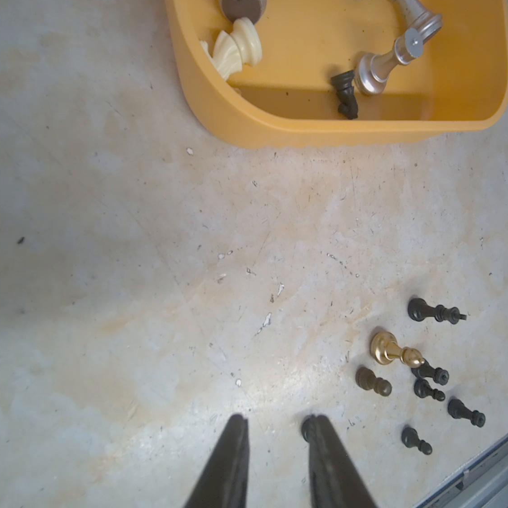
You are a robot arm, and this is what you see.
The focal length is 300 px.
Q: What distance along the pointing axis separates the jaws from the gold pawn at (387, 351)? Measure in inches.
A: 4.6 inches
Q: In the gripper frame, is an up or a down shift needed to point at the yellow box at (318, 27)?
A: up
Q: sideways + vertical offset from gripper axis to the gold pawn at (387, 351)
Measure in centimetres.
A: 9.4 centimetres to the right and 8.5 centimetres down
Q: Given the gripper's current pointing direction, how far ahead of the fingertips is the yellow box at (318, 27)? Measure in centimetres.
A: 20.8 centimetres
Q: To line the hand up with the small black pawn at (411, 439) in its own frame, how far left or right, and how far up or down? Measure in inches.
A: 4.8 inches to the right and 6.4 inches down
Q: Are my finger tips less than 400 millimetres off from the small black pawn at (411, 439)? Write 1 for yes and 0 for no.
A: 1
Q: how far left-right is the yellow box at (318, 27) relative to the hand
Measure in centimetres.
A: 3.8 centimetres to the right
